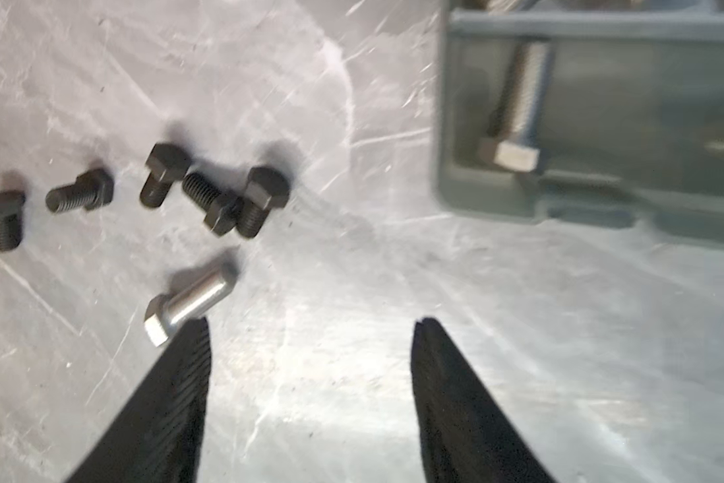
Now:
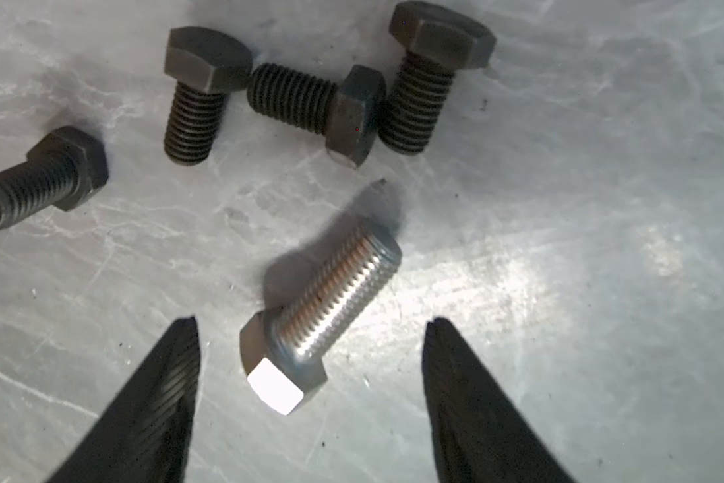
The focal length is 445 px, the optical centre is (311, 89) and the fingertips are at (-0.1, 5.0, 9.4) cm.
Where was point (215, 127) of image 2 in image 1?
[165, 194]
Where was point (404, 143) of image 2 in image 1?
[244, 232]
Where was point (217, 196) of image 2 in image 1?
[160, 228]
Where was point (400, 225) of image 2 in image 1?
[242, 272]
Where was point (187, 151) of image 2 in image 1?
[149, 202]
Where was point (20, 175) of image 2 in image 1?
[72, 188]
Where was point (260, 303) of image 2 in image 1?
[166, 290]
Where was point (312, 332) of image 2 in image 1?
[181, 312]
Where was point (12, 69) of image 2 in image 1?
[82, 129]
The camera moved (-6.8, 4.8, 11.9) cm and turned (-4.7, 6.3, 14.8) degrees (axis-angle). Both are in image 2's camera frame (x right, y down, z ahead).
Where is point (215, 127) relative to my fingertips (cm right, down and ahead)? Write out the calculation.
Match in image 1: (165, 194)
Lens distortion: small, but non-square pixels can throw off triangulation
Estimated depth ≈ 12.5 cm
Right of the camera = (x - centre x) × depth / focal length = (215 - 311) × 12.5 / 445 = -2.7 cm
Down from the camera = (y - centre y) × depth / focal length = (127 - 89) × 12.5 / 445 = 1.1 cm
Offset = (right, down, depth) - fingertips = (-2.7, 1.1, 12.5) - (-0.1, 5.0, 9.4) = (-2.6, -3.9, 3.1) cm
Would closing now pinch that exact spot? no
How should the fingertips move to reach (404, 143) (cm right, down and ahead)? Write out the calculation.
Match in image 1: (244, 232)
Lens distortion: small
Corrected for the turn = (244, 232) rotated by (4.7, -6.3, -14.8) degrees = (230, 214)
Parallax in x = 230 - 404 = -174 px
Pixels from centre = 230 - 311 = -81 px
Depth = (focal length × move right - pixels from centre × move ahead) / parallax = (445 × (-6.8) - (-81) × 11.9) / (-174) = (-3026 - (-963.9)) / (-174) = -2062.1 / (-174) = 11.9 cm
Right of the camera = (x - centre x) × depth / focal length = (404 - 311) × 11.9 / 445 = 2.5 cm
Down from the camera = (y - centre y) × depth / focal length = (143 - 89) × 11.9 / 445 = 1.4 cm
Offset = (right, down, depth) - fingertips = (2.5, 1.4, 11.9) - (-0.1, 5.0, 9.4) = (2.6, -3.6, 2.5) cm
Would closing now pinch that exact spot? no
